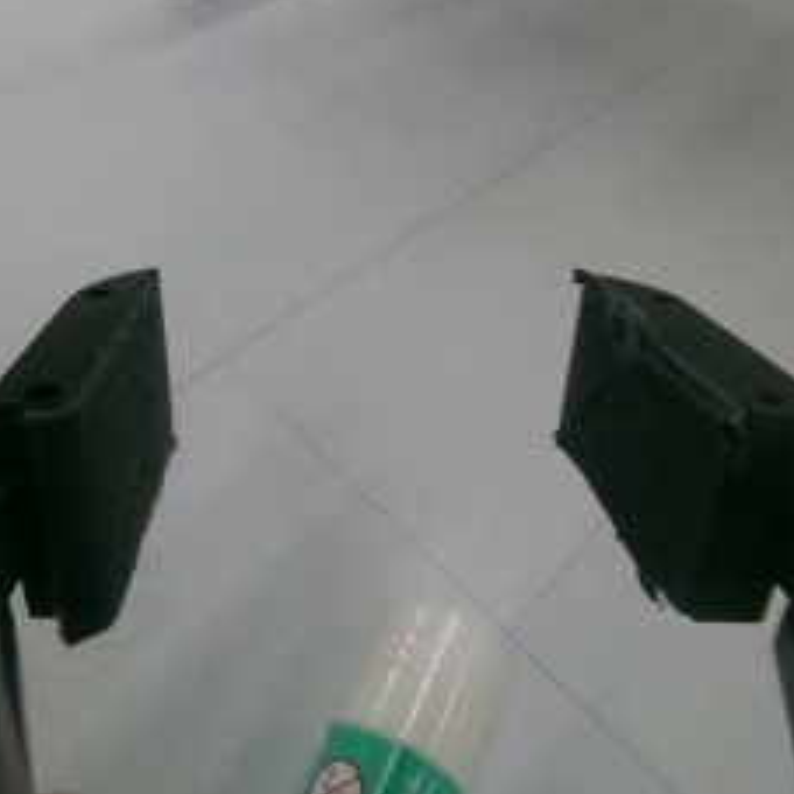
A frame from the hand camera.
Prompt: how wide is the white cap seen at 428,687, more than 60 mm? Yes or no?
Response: No.

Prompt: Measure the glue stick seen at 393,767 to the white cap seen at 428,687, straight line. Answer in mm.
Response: 15 mm.

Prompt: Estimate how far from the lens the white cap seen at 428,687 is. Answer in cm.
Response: 12.9 cm.

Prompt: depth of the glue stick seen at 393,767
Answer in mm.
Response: 120 mm.

